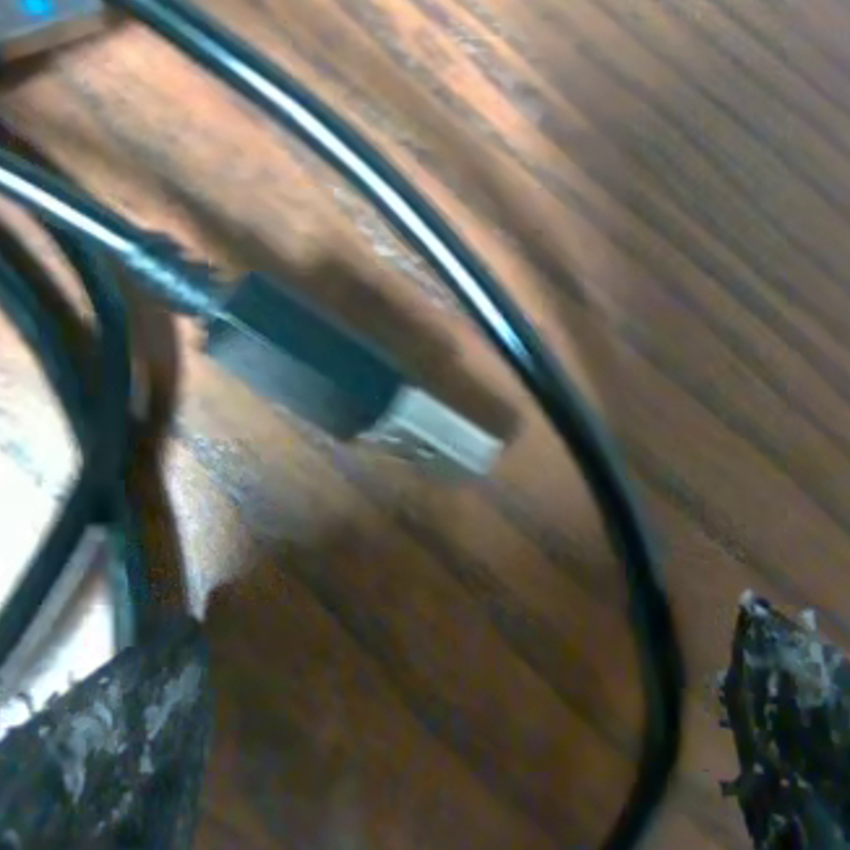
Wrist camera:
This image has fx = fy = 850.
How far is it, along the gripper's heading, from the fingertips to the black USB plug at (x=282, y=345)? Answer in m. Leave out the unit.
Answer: 0.011
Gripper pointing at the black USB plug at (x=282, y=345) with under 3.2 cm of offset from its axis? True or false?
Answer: False.
